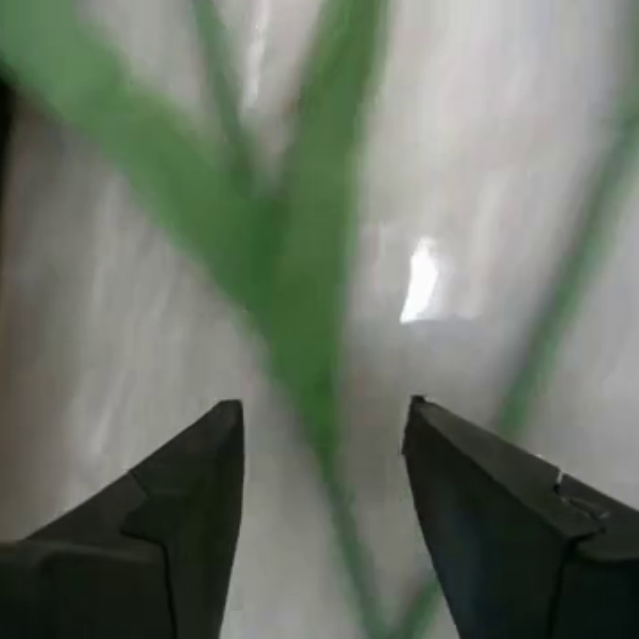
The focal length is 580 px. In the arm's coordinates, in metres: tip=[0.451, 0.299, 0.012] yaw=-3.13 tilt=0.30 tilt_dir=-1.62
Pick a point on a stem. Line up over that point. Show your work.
Stem: pixel (343, 533)
Spot straight below the gripper: (327, 421)
Error right in the image ≈ 0.003 m
Error up in the image ≈ -0.023 m
Image right, in the arm's axes = (cos(yaw), sin(yaw)) = (cos(-3.13), sin(-3.13)) = (-1.000, -0.012)
Image up, in the arm's axes = (-sin(yaw), cos(yaw)) = (0.012, -1.000)
Move = error right × image right + error up × image up = 0.003 × (-1.000, -0.012) + (-0.023) × (0.012, -1.000) = (-0.003, 0.023) m
Target = tip + move = (0.451, 0.299) + (-0.003, 0.023) = (0.448, 0.322) m
Length of the move = √((-0.003)² + 0.023²) = 0.023 m
Lined up before the move (within 0.02 m)? 0.023 ≥ 0.02, so no
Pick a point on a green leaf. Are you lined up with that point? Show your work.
Green leaf: pixel (290, 267)
Spot straight below the gripper: (327, 421)
Error right in the image ≈ -0.008 m
Error up in the image ≈ 0.030 m
Image right, in the arm's axes = (cos(yaw), sin(yaw)) = (cos(-3.13), sin(-3.13)) = (-1.000, -0.012)
Image up, in the arm's axes = (-sin(yaw), cos(yaw)) = (0.012, -1.000)
Move = error right × image right + error up × image up = -0.008 × (-1.000, -0.012) + 0.030 × (0.012, -1.000) = (0.008, -0.030) m
Target = tip + move = (0.451, 0.299) + (0.008, -0.030) = (0.459, 0.269) m
Length of the move = √(0.008² + (-0.030)²) = 0.031 m
Lined up (within 0.02 m)? 0.031 ≥ 0.02, so no
